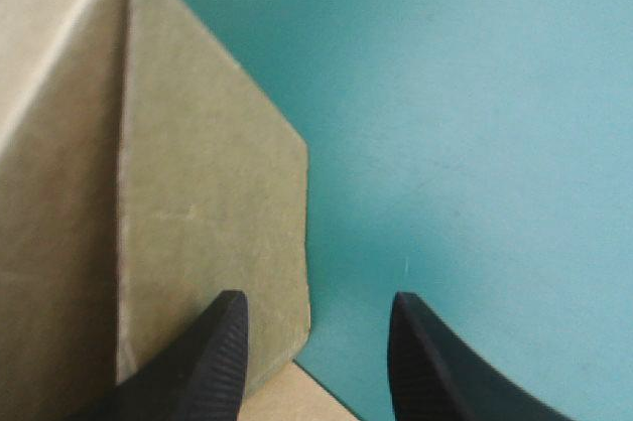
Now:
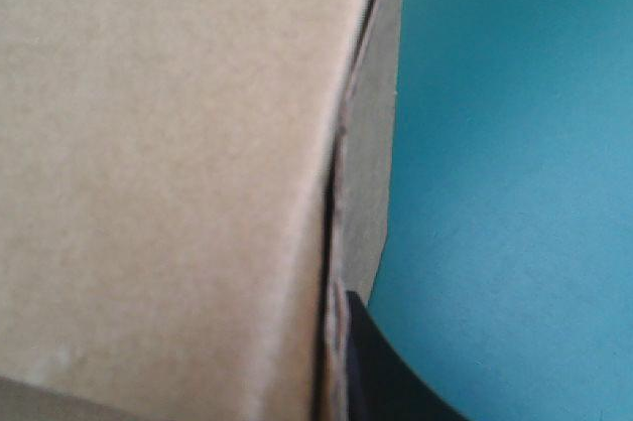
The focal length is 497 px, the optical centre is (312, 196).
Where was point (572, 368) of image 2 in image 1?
[375, 239]
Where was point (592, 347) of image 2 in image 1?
[388, 219]
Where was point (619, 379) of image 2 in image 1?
[412, 239]
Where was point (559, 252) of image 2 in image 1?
[354, 144]
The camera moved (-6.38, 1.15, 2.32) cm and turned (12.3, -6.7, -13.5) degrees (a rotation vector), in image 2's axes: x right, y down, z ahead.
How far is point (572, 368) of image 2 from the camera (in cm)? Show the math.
Match in image 1: (375, 239)
Lens distortion: small
Without the rotation = (375, 239) rotated by (-12.3, 6.7, 13.5) degrees = (413, 373)
Parallax in x = 413 - 572 = -159 px
Pixels from centre = 413 - 312 = 101 px
Depth = (focal length * move right - pixels from centre * move ahead) / parallax = (497 * (-6.38) - 101 * 2.32) / (-159) = (-3170.86 - 234.32) / (-159) = -3405.18 / (-159) = 21.4 cm
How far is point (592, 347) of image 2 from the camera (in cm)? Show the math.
Match in image 1: (388, 219)
Lens distortion: small
Without the rotation = (388, 219) rotated by (-12.3, 6.7, 13.5) degrees = (432, 355)
Parallax in x = 432 - 592 = -160 px
Pixels from centre = 432 - 312 = 120 px
Depth = (focal length * move right - pixels from centre * move ahead) / parallax = (497 * (-6.38) - 120 * 2.32) / (-160) = (-3170.86 - 278.4) / (-160) = -3449.26 / (-160) = 21.6 cm
